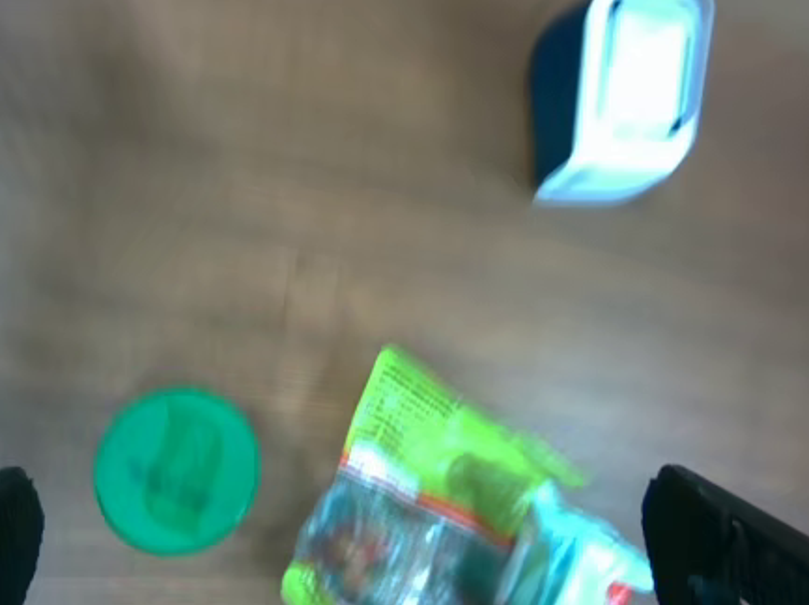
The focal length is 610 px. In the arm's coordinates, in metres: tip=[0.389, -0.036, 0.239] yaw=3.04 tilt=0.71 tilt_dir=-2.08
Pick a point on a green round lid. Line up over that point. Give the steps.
Green round lid: pixel (180, 454)
Spot straight below the gripper: (211, 436)
Gap right in the image ≈ -0.012 m
Gap up in the image ≈ -0.007 m
Image right, in the arm's axes = (cos(yaw), sin(yaw)) = (cos(3.04), sin(3.04)) = (-0.995, 0.101)
Image up, in the arm's axes = (-sin(yaw), cos(yaw)) = (-0.101, -0.995)
Move = gap right × image right + gap up × image up = -0.012 × (-0.995, 0.101) + (-0.007) × (-0.101, -0.995) = (0.013, 0.006) m
Goal = tip + move = (0.389, -0.036) + (0.013, 0.006) = (0.402, -0.030) m
Distance to move = √(0.013² + 0.006²) = 0.014 m
Lined up before the move (within 0.02 m)? 0.014 < 0.02, so yes
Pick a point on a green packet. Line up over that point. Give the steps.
Green packet: pixel (432, 462)
Spot straight below the gripper: (211, 436)
Gap right in the image ≈ 0.134 m
Gap up in the image ≈ -0.019 m
Image right, in the arm's axes = (cos(yaw), sin(yaw)) = (cos(3.04), sin(3.04)) = (-0.995, 0.101)
Image up, in the arm's axes = (-sin(yaw), cos(yaw)) = (-0.101, -0.995)
Move = gap right × image right + gap up × image up = 0.134 × (-0.995, 0.101) + (-0.019) × (-0.101, -0.995) = (-0.131, 0.032) m
Goal = tip + move = (0.389, -0.036) + (-0.131, 0.032) = (0.258, -0.004) m
Distance to move = √((-0.131)² + 0.032²) = 0.135 m
Lined up before the move (within 0.02 m)? 0.135 ≥ 0.02, so no
